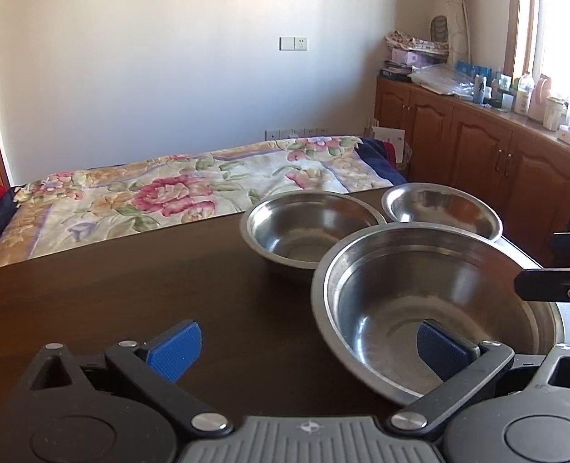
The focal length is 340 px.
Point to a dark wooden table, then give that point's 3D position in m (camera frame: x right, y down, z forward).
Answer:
(127,293), at (-0.147, 0.056, 0.286)

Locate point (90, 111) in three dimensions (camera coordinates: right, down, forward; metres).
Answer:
(-1.182, -0.727, 1.706)

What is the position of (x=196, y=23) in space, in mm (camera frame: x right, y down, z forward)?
(-534, -1197, 1638)

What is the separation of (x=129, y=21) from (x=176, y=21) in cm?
27.8

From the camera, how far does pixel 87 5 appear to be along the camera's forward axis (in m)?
1.36

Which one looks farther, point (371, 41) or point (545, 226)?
point (371, 41)

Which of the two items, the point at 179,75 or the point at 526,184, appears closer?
the point at 526,184

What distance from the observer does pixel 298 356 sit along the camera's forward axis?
0.23 metres

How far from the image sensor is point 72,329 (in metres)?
0.24

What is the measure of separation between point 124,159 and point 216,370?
203.1 centimetres

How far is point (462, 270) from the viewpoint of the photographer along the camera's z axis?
0.816ft

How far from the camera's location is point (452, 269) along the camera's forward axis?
25.2 centimetres

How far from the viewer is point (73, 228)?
0.86 meters

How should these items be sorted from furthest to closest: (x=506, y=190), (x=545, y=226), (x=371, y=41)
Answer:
(x=371, y=41) → (x=506, y=190) → (x=545, y=226)

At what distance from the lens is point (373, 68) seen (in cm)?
203.7

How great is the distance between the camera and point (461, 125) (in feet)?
4.72

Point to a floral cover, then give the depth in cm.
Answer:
[200,193], 104.7 cm

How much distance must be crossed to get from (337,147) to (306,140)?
135 mm

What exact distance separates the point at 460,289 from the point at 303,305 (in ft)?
0.43

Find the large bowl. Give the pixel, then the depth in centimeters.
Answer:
[436,302], 25.7 centimeters

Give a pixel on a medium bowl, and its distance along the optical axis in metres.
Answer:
[309, 234], 0.348 metres
